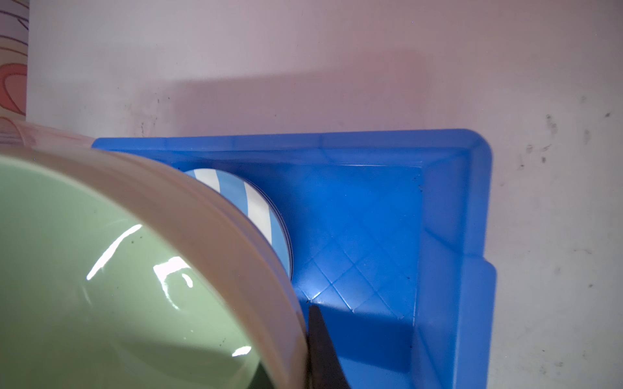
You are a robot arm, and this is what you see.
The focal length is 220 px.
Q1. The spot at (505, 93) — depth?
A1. Estimated at 20.6cm.

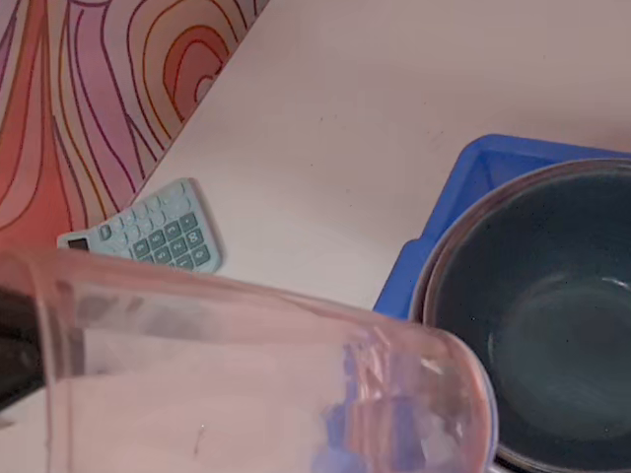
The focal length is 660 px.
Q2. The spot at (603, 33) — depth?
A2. Estimated at 58.1cm.

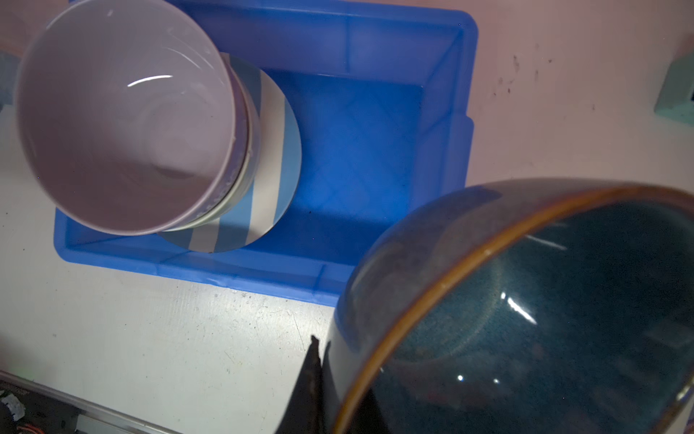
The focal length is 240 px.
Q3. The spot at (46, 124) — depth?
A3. Estimated at 17.1cm.

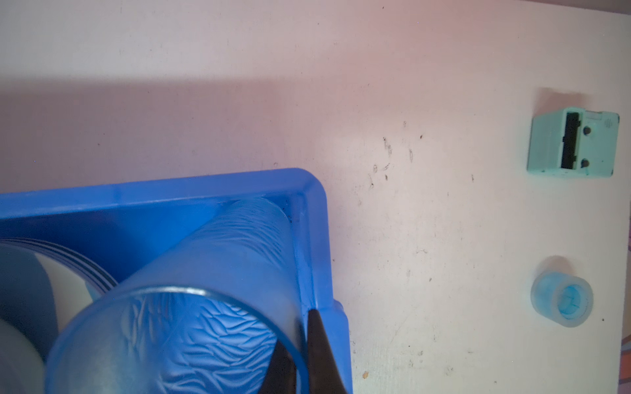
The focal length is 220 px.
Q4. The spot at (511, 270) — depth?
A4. Estimated at 24.3cm.

